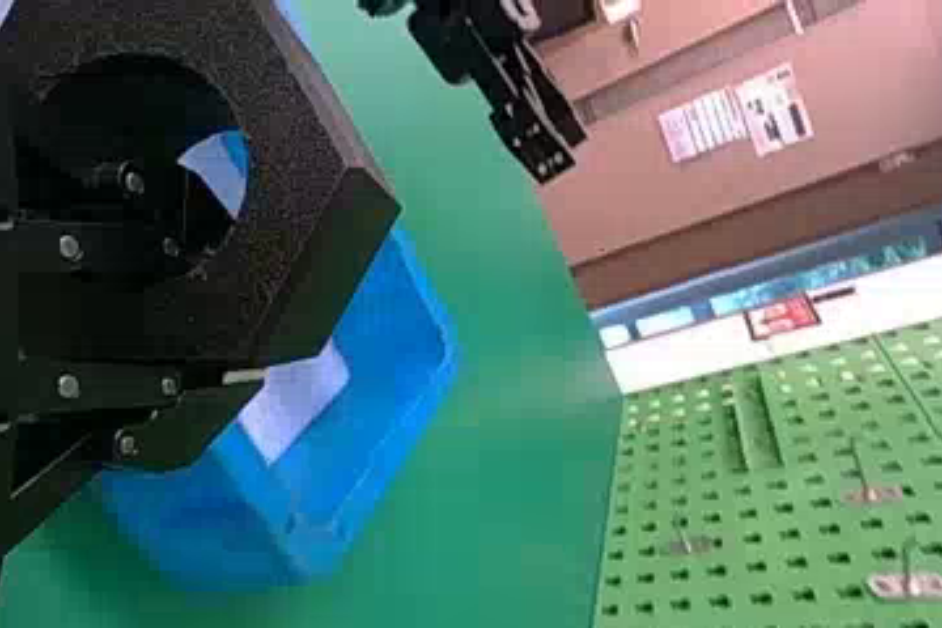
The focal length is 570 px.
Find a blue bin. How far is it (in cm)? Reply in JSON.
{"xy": [242, 524], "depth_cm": 26.3}
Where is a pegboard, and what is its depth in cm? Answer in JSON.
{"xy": [733, 474], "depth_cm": 92.7}
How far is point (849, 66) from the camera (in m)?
2.29
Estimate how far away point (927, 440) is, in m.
0.82
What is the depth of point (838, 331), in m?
1.35
